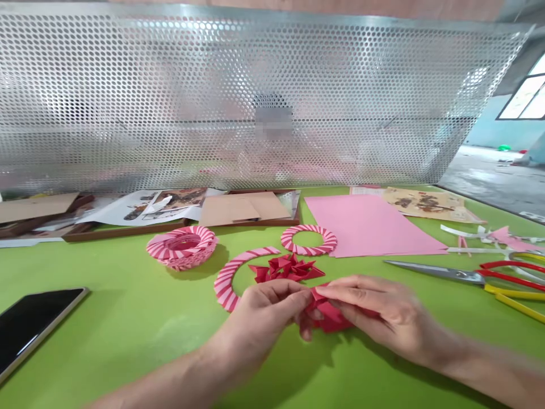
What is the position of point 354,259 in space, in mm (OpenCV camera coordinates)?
(141, 127, 300)

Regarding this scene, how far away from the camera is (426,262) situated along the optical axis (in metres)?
0.281

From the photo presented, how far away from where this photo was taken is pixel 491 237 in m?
0.326

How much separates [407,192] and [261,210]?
0.477 metres

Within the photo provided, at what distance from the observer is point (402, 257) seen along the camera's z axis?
296mm

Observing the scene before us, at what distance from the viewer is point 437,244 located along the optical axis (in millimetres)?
311

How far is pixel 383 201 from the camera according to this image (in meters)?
0.490

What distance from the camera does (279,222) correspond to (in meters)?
0.393

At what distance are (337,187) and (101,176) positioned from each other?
946mm

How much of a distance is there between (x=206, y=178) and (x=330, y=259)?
1.959 feet

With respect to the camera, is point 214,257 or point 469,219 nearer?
point 214,257

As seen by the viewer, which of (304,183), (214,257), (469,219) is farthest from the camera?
(304,183)

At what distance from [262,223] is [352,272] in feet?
0.681

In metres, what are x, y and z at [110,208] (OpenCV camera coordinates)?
(-0.432, 0.013, 0.517)

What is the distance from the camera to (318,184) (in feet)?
2.053

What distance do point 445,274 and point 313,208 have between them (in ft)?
0.967

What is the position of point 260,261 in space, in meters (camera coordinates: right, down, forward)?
(-0.019, 0.127, 0.306)

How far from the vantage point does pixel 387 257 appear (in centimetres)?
29.7

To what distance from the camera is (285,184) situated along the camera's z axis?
629mm

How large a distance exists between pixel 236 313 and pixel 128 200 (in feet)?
1.857

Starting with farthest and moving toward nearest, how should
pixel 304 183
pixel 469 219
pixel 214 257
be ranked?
1. pixel 304 183
2. pixel 469 219
3. pixel 214 257

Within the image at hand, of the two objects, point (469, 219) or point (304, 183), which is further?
point (304, 183)
